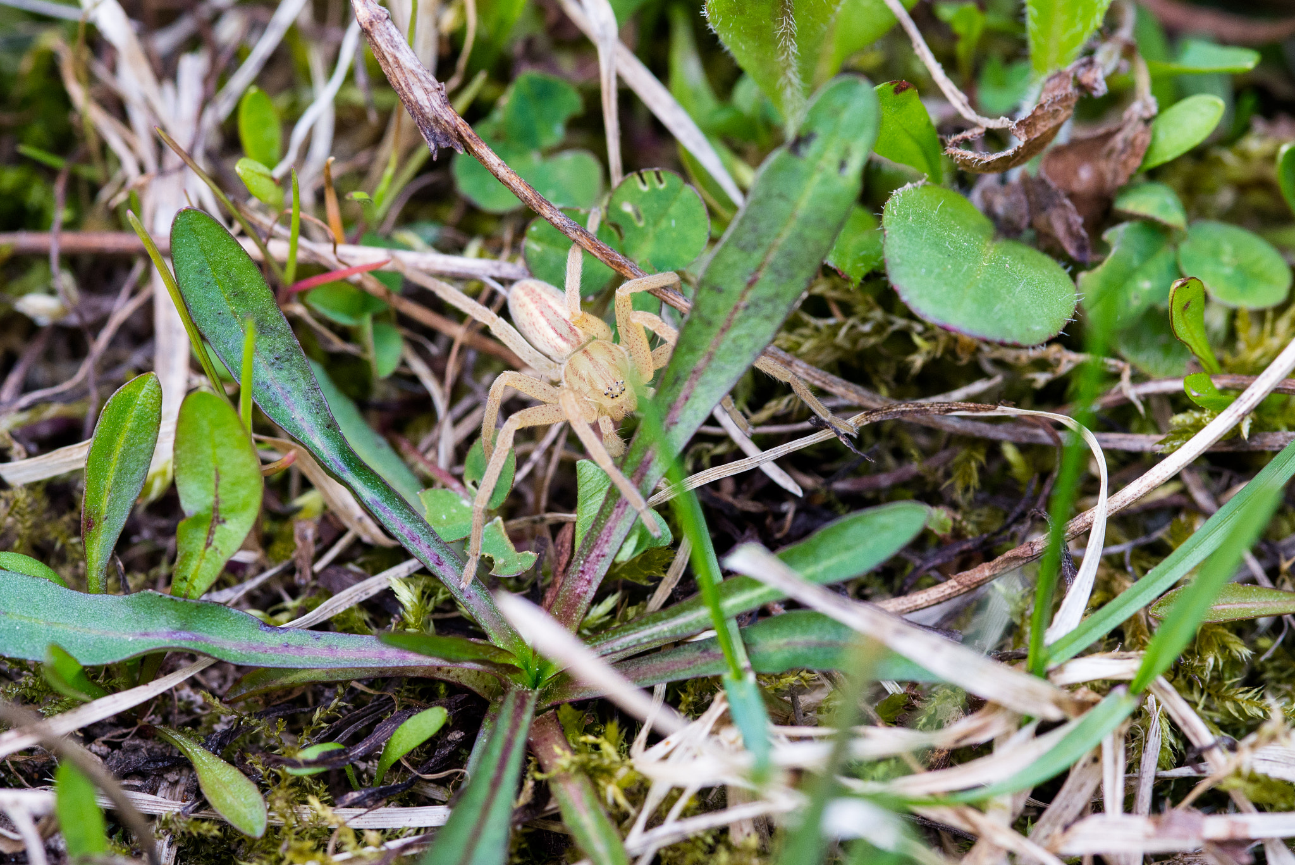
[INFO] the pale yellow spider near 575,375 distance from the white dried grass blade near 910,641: 3.1 centimetres
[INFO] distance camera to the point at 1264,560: 6.7 centimetres
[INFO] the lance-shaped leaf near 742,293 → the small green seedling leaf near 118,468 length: 3.9 centimetres
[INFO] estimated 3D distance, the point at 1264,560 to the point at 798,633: 3.6 centimetres
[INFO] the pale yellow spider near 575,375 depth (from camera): 6.9 centimetres
